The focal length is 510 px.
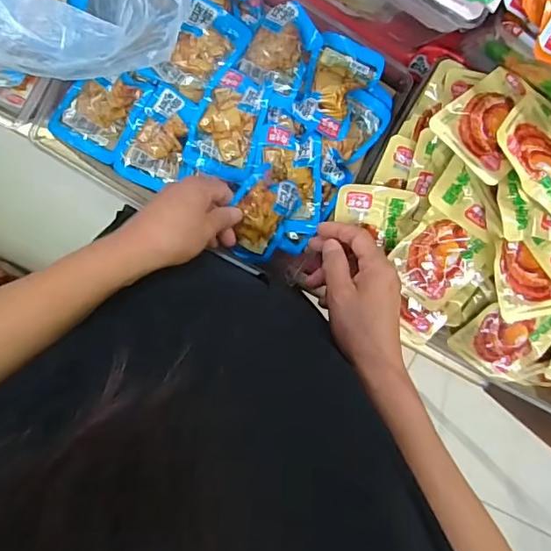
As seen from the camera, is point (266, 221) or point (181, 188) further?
point (266, 221)

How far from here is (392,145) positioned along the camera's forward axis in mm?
467

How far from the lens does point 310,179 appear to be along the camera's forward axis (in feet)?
1.62

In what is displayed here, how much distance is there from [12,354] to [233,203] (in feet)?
0.74

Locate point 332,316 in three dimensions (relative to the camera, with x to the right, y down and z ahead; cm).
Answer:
(4.5, 2.9, 41.6)

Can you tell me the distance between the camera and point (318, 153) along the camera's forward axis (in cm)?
48.6

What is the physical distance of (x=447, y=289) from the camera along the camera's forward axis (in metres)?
0.48

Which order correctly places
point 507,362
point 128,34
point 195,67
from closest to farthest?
point 128,34 < point 195,67 < point 507,362

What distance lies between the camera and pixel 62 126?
482 mm

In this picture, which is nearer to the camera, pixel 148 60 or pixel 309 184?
pixel 148 60

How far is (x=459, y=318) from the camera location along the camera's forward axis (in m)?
0.50

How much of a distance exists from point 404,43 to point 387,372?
1.096ft

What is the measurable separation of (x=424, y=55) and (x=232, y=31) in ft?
0.67

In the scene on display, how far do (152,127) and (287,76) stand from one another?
144 millimetres

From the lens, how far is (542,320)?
0.49m

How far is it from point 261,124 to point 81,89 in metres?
0.18

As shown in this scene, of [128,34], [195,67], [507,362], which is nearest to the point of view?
[128,34]

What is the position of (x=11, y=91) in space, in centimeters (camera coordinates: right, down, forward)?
(-25.4, -17.7, 45.8)

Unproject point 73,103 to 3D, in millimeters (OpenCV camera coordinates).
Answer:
(-199, -170, 471)

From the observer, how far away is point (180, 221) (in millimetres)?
408

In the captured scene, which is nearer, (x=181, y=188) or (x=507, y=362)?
(x=181, y=188)

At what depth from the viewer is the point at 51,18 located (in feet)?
1.13

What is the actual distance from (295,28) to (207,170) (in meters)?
0.16
